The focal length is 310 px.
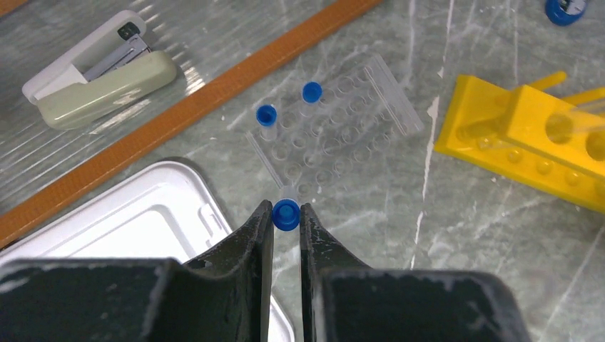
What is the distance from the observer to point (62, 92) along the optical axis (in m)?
0.229

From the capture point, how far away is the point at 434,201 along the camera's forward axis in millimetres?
296

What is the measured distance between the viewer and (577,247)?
1.005 feet

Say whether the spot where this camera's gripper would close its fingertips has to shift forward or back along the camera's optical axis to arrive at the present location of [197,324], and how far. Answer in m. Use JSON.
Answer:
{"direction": "back", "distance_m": 0.103}

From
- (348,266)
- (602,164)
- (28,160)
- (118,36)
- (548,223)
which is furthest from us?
(548,223)

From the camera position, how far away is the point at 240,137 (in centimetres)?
28.3

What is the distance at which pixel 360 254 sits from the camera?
290mm

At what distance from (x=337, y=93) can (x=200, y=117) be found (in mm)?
125

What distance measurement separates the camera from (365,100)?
0.955ft

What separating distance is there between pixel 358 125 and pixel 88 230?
0.835 feet

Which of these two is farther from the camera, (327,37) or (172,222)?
(327,37)

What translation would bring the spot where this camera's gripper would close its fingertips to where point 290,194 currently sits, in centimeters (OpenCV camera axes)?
(-0.5, 0.2, 13.6)

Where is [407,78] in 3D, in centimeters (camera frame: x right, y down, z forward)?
(10.2, -9.2, 29.6)

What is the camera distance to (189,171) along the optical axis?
0.883 ft

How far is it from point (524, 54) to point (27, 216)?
1.554ft

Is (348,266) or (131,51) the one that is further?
(131,51)

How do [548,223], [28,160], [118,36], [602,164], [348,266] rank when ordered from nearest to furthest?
[348,266], [602,164], [118,36], [28,160], [548,223]

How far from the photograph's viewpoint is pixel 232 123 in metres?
0.283

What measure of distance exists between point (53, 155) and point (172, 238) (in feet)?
0.427

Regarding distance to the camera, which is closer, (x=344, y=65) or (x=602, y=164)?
(x=602, y=164)

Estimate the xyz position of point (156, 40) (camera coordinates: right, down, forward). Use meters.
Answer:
(-0.132, -0.121, 0.278)

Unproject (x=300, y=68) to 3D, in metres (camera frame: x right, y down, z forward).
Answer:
(-0.001, -0.098, 0.288)

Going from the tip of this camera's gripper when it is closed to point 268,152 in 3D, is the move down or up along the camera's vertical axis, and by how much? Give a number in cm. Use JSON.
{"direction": "up", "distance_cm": 3.6}

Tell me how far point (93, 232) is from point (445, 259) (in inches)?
12.60

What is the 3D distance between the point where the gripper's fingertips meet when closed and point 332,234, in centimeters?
14.9

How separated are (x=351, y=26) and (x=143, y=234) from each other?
0.267m

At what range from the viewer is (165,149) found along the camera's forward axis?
278 millimetres
